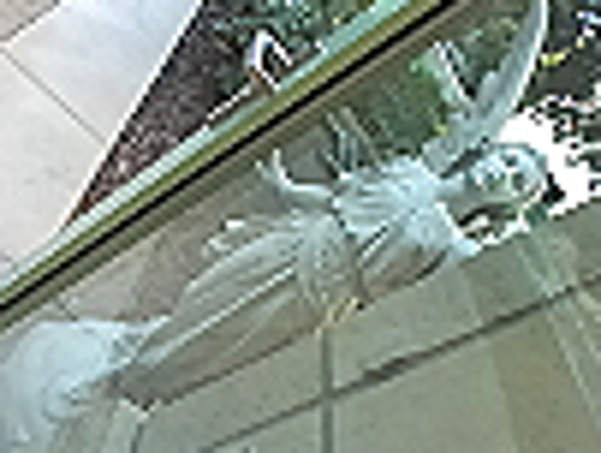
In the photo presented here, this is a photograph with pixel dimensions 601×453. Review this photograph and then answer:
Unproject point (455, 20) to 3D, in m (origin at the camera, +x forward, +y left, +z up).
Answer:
(0.621, -0.183, 0.244)

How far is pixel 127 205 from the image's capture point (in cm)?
97.0

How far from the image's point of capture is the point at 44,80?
1974 millimetres

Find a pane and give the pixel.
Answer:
(437, 378)

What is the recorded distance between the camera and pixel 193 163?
877 mm

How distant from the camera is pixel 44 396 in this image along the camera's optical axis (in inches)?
38.71

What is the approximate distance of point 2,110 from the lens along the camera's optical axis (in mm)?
1801

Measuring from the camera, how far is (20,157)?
1.78m

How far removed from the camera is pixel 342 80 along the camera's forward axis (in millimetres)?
716

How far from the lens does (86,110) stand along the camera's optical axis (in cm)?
207.6

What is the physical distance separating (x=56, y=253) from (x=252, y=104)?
50.9 centimetres

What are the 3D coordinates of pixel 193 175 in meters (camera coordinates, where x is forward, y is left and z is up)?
(0.879, 0.168, 0.081)

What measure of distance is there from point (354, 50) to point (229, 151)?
10.00 inches
